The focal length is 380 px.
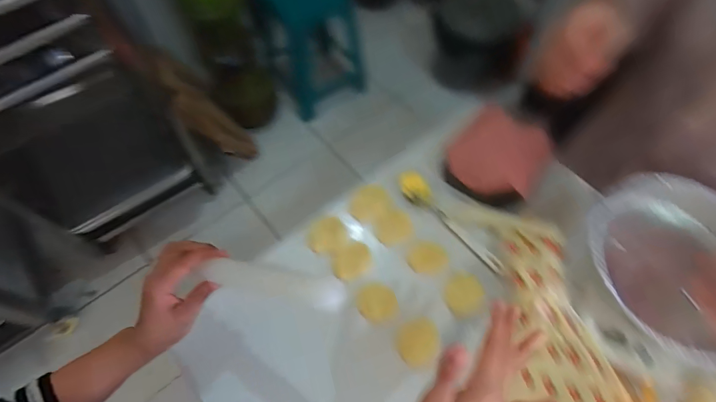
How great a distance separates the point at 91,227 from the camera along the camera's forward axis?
1.185 m

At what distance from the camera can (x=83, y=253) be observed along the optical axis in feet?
4.259

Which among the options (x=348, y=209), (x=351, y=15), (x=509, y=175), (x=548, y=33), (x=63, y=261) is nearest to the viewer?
(x=548, y=33)

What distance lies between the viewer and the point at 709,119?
0.434 m

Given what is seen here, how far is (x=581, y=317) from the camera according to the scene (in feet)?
1.496

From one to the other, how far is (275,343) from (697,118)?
596 mm

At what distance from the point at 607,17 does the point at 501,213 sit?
26.1 centimetres

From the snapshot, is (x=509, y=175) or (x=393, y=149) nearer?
(x=509, y=175)

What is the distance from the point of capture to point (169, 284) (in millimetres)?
375

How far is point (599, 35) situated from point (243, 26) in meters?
1.507

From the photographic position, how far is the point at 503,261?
50.9cm

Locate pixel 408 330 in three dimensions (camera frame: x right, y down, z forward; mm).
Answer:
(66, 167, 486)

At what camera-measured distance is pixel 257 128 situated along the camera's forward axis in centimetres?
167.3

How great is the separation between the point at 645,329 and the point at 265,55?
1.711 m

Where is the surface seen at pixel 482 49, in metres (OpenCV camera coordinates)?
(0.495, -0.599, 1.491)

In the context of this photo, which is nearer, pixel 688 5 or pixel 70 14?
pixel 688 5

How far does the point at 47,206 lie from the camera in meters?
1.072

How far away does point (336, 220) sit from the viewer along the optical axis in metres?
0.560

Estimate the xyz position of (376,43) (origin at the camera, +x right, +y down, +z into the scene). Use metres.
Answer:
(0.078, -0.645, 1.560)

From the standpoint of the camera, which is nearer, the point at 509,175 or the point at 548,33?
the point at 548,33

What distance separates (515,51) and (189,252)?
1.474m

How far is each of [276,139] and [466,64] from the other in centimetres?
85.2

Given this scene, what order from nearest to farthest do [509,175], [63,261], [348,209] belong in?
[509,175], [348,209], [63,261]
